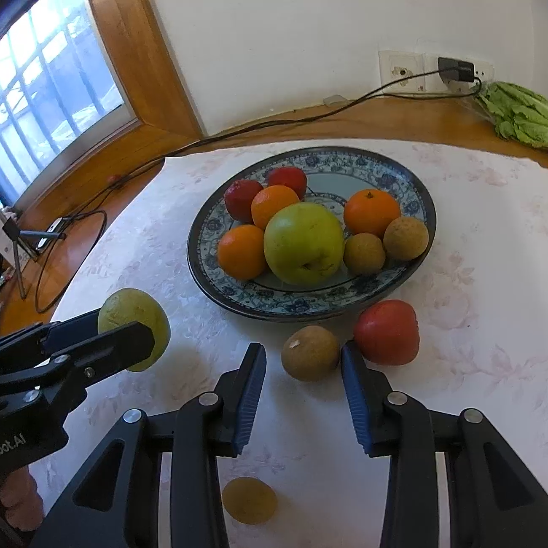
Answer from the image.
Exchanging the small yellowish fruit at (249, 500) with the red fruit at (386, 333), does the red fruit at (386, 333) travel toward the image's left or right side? Left.
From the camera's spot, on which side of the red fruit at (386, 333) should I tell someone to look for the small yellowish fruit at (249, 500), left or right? Left.
